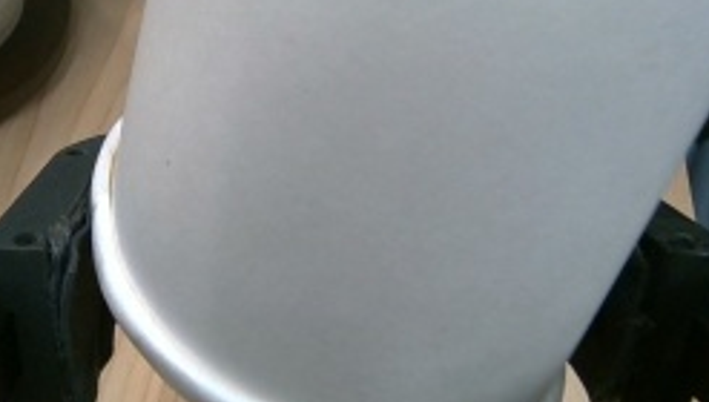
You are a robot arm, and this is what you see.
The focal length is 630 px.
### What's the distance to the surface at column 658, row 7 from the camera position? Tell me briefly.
Roughly 5.0 cm from the viewpoint.

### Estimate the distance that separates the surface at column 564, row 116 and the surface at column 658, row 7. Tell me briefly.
They're about 1.0 cm apart.

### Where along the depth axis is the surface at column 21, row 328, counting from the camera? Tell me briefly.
Its depth is about 6.8 cm.

